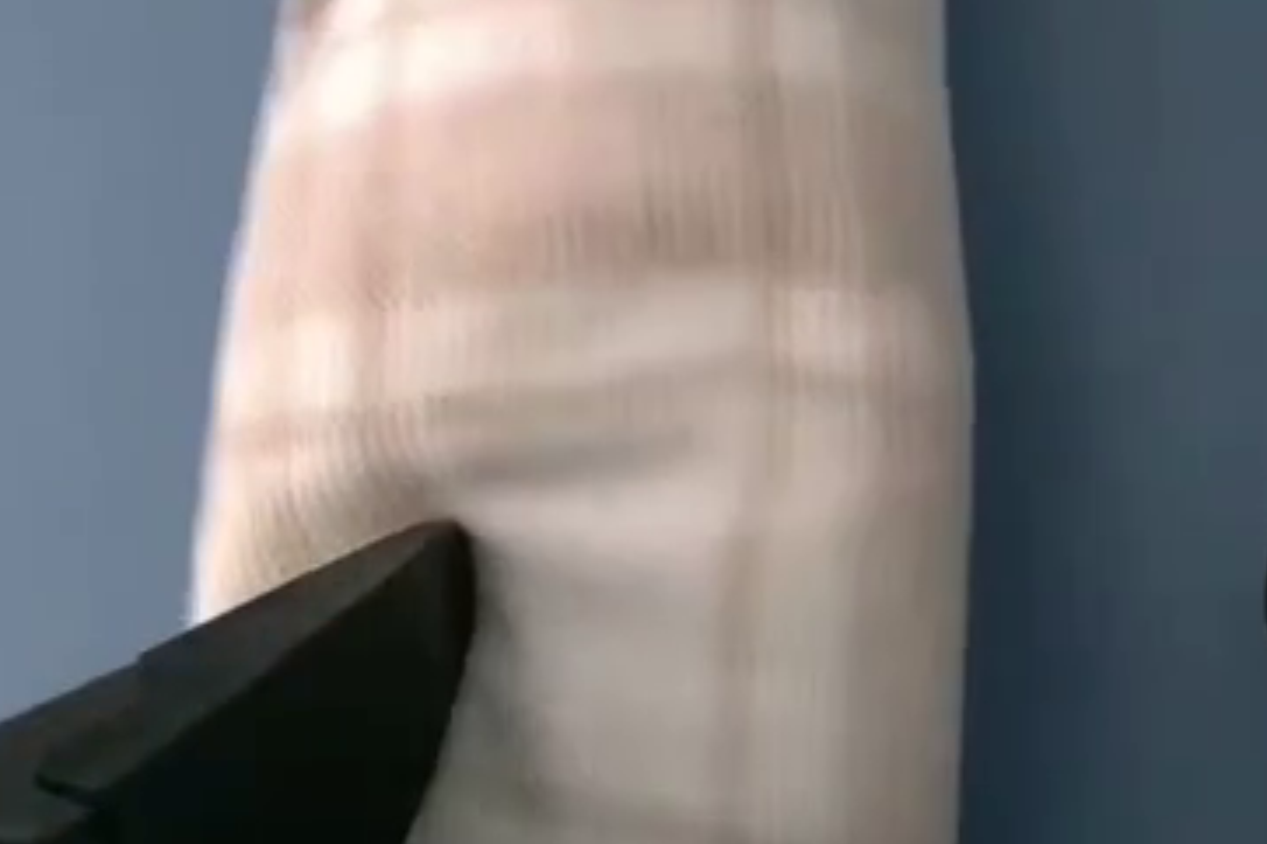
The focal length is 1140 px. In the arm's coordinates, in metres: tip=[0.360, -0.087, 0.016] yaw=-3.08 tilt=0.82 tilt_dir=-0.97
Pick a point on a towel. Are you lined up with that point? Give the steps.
Towel: pixel (603, 418)
Spot straight below the gripper: (873, 593)
Offset right in the picture ≈ -0.019 m
Offset up in the picture ≈ 0.015 m
Picture right, in the arm's axes = (cos(yaw), sin(yaw)) = (cos(-3.08), sin(-3.08)) = (-0.998, -0.062)
Picture up, in the arm's axes = (-sin(yaw), cos(yaw)) = (0.062, -0.998)
Move = offset right × picture right + offset up × picture up = -0.019 × (-0.998, -0.062) + 0.015 × (0.062, -0.998) = (0.020, -0.014) m
Target = tip + move = (0.360, -0.087) + (0.020, -0.014) = (0.380, -0.101) m
Length of the move = √(0.020² + (-0.014)²) = 0.024 m
Lined up (within 0.02 m)? 0.024 ≥ 0.02, so no
